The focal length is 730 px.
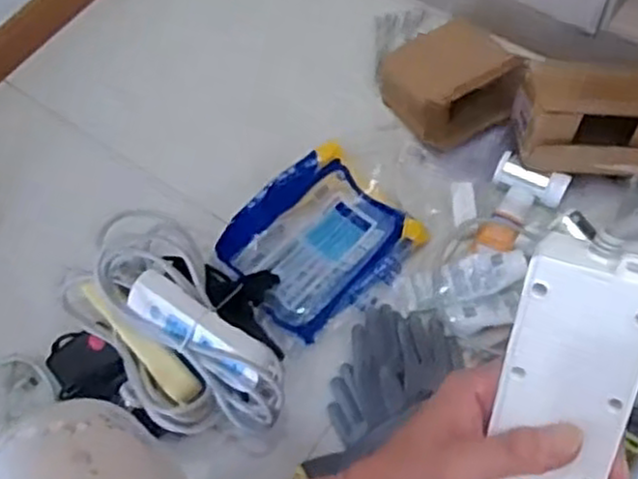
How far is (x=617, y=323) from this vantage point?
11.32 inches

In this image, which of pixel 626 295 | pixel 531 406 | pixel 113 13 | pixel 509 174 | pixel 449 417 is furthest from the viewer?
pixel 113 13

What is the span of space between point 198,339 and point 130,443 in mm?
348

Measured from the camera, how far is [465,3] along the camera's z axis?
3.661 ft

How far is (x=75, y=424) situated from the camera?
0.428 m

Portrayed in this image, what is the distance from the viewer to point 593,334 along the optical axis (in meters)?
0.294

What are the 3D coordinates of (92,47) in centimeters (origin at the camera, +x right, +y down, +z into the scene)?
(-40.2, -34.0, 129.7)

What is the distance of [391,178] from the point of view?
104.4cm

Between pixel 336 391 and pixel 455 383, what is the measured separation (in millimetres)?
571

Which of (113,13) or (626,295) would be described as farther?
(113,13)

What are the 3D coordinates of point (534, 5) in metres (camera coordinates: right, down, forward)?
(0.310, -0.337, 1.047)

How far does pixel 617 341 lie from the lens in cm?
29.1

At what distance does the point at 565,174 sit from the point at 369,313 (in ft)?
1.061

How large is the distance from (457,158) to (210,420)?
1.675ft

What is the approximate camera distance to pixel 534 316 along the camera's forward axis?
0.989 feet

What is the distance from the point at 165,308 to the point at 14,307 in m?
0.436

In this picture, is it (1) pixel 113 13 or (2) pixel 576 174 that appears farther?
(1) pixel 113 13

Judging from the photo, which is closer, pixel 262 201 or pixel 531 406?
pixel 531 406

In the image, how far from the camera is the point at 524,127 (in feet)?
3.231

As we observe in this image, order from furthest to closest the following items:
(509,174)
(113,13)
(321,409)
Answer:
(113,13)
(509,174)
(321,409)

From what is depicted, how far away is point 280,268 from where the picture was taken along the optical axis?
100.2 centimetres

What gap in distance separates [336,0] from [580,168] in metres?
0.509

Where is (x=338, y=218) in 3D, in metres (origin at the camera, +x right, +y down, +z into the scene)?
(0.028, -0.030, 1.025)
